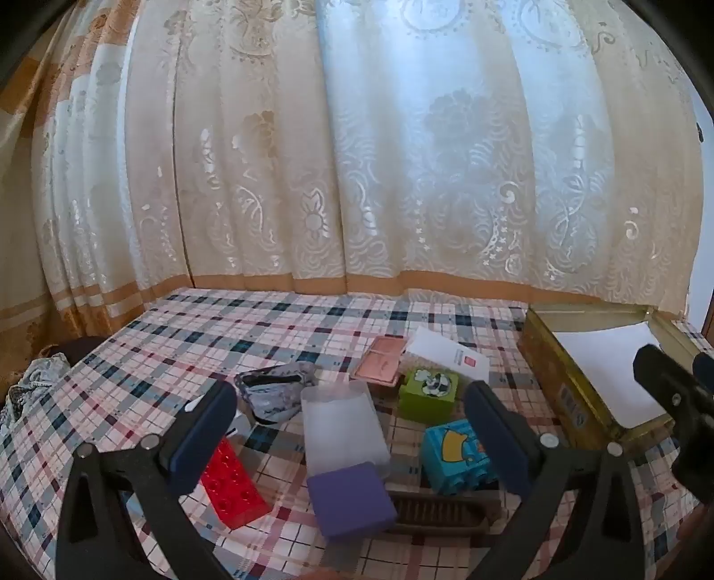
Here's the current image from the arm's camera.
For my depth test, please say which of the point at (316, 73) and the point at (370, 488) is the farther object. The point at (316, 73)
How far from the camera would you say the point at (199, 516) is (mm)? 118 millimetres
the depth at the point at (446, 433) (mm)? 151 millimetres
Guess how far the point at (378, 474) is from the lens. (Unit: mm) 127 millimetres
Give me the range from the camera to the point at (213, 242). (Unit: mm) 426 millimetres
From the point at (230, 212), how far is the point at (199, 516) (mm)? 412 millimetres
I'd like the distance from the camera to the point at (230, 212). (Unit: mm) 395 millimetres
What's the 3D distance the point at (213, 242) to the point at (378, 474) (mm)? 441 millimetres
